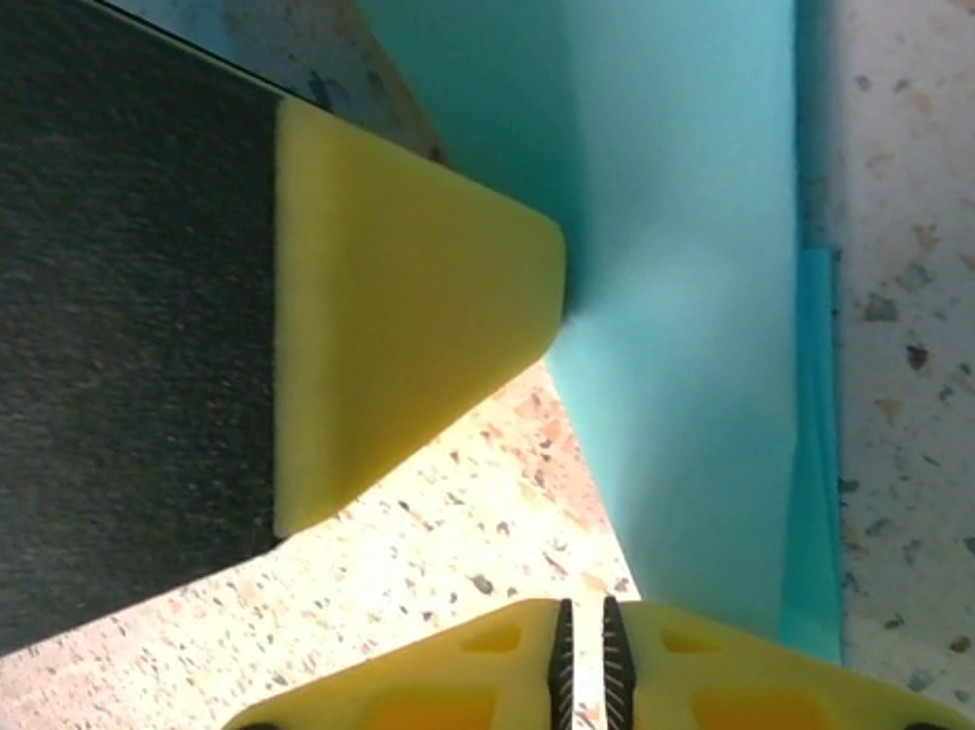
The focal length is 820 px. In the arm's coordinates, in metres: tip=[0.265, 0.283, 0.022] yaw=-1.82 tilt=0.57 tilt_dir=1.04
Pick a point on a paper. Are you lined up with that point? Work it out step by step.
Paper: pixel (658, 140)
Where the gripper would land: (645, 577)
Offset right in the picture ≈ 0.000 m
Offset up in the picture ≈ 0.055 m
Picture right, in the arm's axes = (cos(yaw), sin(yaw)) = (cos(-1.82), sin(-1.82)) = (-0.247, -0.969)
Picture up, in the arm's axes = (-sin(yaw), cos(yaw)) = (0.969, -0.247)
Move = offset right × picture right + offset up × picture up = 0.000 × (-0.247, -0.969) + 0.055 × (0.969, -0.247) = (0.053, -0.014) m
Goal = tip + move = (0.265, 0.283) + (0.053, -0.014) = (0.318, 0.269) m
Length of the move = √(0.053² + (-0.014)²) = 0.055 m
Lined up (within 0.02 m)? 0.055 ≥ 0.02, so no
